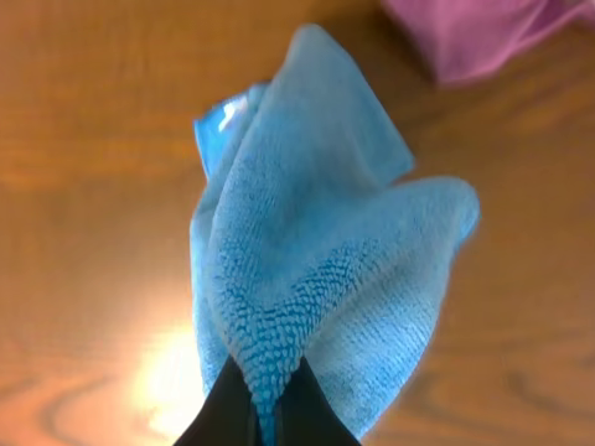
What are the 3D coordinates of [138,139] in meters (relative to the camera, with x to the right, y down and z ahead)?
(-0.139, -0.073, 0.338)

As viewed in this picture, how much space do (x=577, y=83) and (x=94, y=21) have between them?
0.388 metres

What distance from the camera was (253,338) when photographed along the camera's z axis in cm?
8.1

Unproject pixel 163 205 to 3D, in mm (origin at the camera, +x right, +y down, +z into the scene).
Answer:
(-117, -16, 338)

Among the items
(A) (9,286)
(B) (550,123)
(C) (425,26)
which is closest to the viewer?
(C) (425,26)

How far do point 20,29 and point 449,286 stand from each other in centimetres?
43.6

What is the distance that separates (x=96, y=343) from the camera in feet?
1.142

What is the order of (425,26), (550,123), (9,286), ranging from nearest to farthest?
(425,26) < (550,123) < (9,286)

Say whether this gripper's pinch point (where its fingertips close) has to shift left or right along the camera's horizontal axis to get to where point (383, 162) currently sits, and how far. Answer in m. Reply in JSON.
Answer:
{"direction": "right", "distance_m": 0.074}

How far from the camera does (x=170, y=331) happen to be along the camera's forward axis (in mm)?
342

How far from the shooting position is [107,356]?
0.348 metres

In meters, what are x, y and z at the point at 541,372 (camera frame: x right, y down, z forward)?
(0.181, 0.112, 0.319)

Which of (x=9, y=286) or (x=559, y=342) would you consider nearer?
(x=559, y=342)

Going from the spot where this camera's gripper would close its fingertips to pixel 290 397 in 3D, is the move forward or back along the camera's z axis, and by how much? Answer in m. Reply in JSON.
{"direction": "back", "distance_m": 0.027}

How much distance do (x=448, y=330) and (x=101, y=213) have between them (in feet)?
1.002

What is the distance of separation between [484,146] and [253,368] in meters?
0.293

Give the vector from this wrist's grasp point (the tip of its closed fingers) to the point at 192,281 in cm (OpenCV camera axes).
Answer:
(-7.9, 1.5, 24.0)

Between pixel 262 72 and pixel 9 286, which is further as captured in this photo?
pixel 9 286

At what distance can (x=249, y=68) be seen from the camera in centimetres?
32.7

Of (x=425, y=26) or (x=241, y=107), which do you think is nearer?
(x=425, y=26)

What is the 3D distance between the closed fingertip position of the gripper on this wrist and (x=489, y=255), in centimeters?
27.2

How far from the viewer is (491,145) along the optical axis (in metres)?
0.314

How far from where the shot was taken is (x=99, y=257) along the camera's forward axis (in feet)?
1.131

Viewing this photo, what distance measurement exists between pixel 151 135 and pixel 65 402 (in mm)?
260

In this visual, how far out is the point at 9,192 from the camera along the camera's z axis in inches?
13.77

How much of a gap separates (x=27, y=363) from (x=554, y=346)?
1.471 feet

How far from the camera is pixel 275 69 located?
1.064 feet
